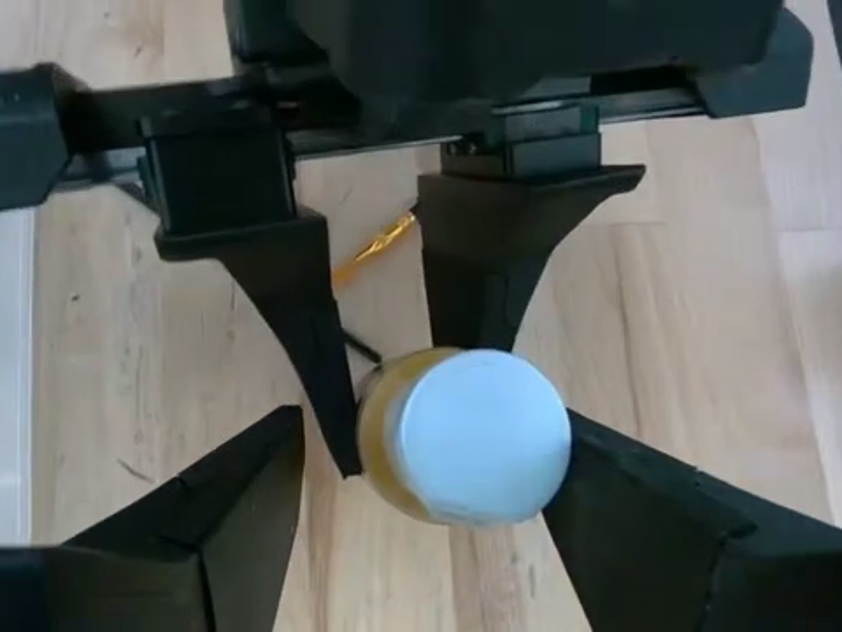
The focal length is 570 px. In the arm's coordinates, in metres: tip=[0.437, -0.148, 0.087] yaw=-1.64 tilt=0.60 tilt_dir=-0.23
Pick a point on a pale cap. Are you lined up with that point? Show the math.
Pale cap: at (470, 432)
Spot straight below the gripper: (413, 421)
Error right in the image ≈ 0.004 m
Error up in the image ≈ -0.003 m
Image right, in the arm's axes = (cos(yaw), sin(yaw)) = (cos(-1.64), sin(-1.64)) = (-0.069, -0.998)
Image up, in the arm's axes = (-sin(yaw), cos(yaw)) = (0.998, -0.069)
Move = error right × image right + error up × image up = 0.004 × (-0.069, -0.998) + (-0.003) × (0.998, -0.069) = (-0.003, -0.004) m
Goal = tip + move = (0.437, -0.148) + (-0.003, -0.004) = (0.434, -0.152) m
Length of the move = √((-0.003)² + (-0.004)²) = 0.005 m
Lined up (within 0.02 m)? 0.005 < 0.02, so yes
